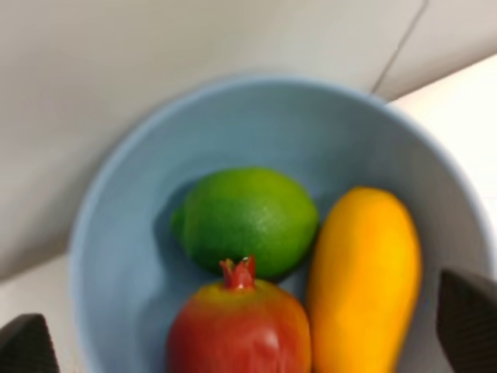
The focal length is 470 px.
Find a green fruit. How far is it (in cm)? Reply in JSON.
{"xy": [248, 217], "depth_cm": 24.8}
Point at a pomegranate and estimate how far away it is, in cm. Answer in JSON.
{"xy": [240, 330], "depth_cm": 20.6}
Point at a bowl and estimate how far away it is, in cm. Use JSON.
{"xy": [125, 233], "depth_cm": 25.9}
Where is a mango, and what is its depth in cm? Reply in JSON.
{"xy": [366, 280], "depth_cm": 24.0}
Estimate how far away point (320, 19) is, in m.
0.27
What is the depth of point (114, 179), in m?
0.23
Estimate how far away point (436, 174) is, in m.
0.26
